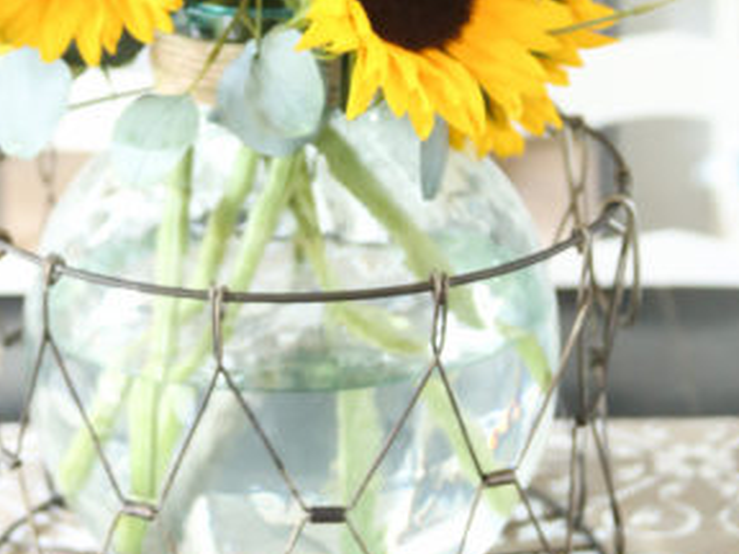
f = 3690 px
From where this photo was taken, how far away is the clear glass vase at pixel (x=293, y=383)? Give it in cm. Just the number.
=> 155.5
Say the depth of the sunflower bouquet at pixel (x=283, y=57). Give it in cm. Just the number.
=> 146.0
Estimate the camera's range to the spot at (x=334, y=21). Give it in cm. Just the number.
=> 141.8
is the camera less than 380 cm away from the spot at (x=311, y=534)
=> Yes
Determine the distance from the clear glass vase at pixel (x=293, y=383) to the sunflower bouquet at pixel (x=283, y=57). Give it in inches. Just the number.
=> 6.6
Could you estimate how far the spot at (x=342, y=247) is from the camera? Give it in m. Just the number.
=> 1.594
